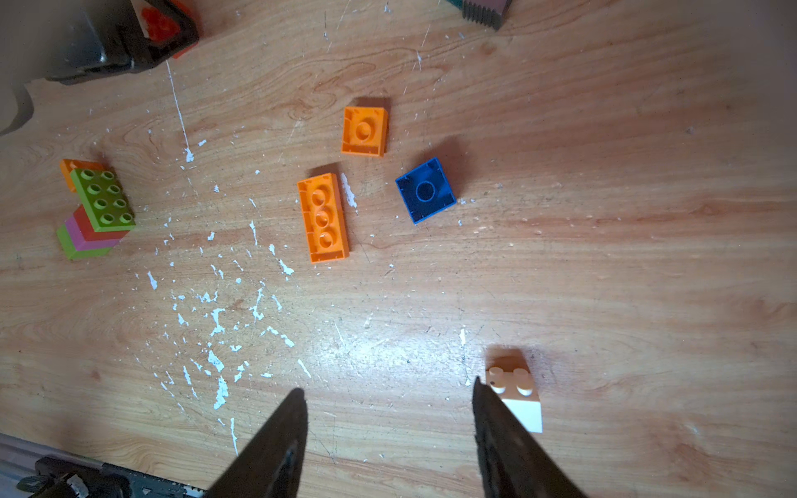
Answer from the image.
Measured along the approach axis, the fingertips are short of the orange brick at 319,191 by 15.3 cm.
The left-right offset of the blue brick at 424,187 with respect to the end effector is 2.2 cm to the right.
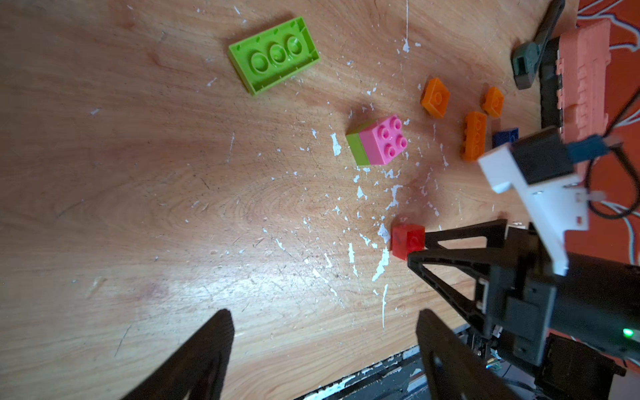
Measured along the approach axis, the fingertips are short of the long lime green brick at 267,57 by 12.9 cm.
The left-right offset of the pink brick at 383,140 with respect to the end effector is 5.1 cm to the right.
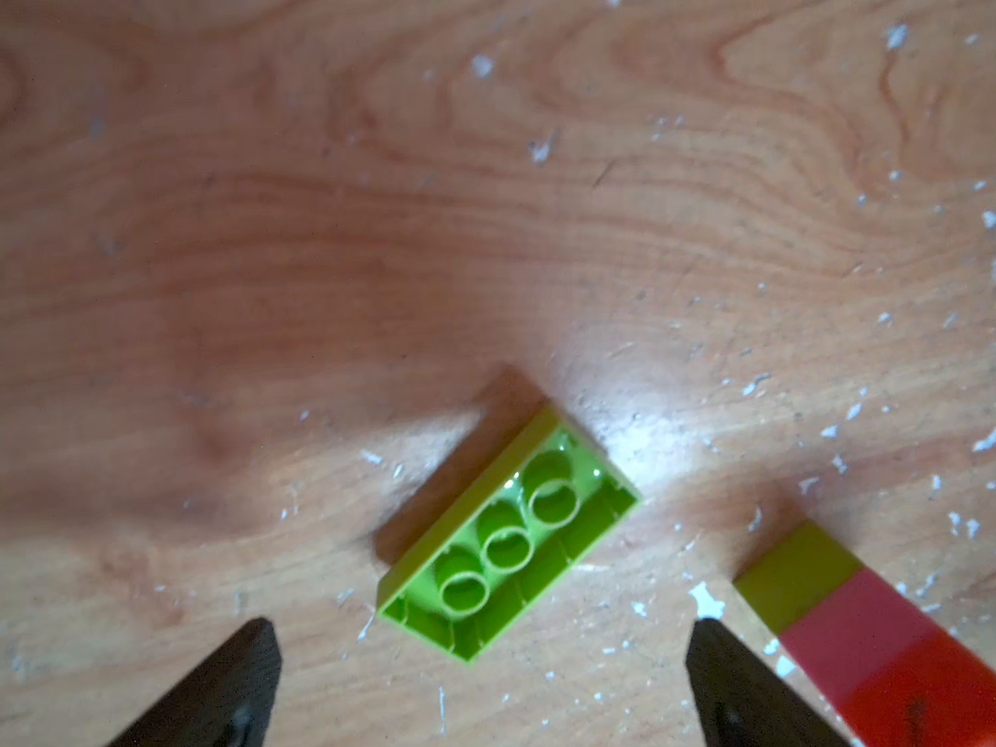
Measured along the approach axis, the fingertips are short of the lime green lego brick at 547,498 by 2.7 cm.
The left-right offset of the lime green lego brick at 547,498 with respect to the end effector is 1.7 cm to the right.
